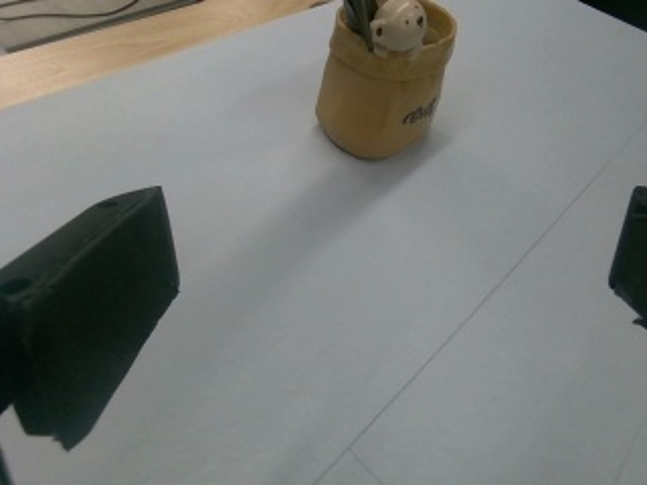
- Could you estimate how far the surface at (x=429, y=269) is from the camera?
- 24.2 cm
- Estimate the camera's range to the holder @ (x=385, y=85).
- 25.0 cm
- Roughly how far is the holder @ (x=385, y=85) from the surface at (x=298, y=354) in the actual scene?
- 15.6 cm
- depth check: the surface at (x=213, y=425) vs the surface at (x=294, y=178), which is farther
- the surface at (x=294, y=178)
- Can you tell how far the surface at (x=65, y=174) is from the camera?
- 26.9 cm
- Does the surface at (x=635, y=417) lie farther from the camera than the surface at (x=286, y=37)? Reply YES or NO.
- NO
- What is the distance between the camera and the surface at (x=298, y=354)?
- 20.8 cm
